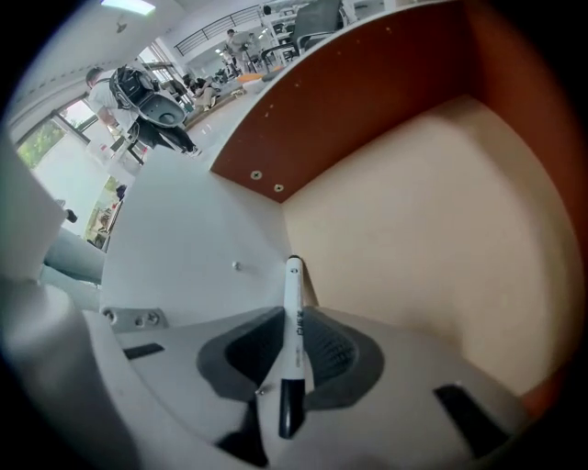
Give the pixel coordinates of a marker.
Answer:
(292,284)

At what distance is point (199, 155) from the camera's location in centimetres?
140.1

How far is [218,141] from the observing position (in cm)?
137.6
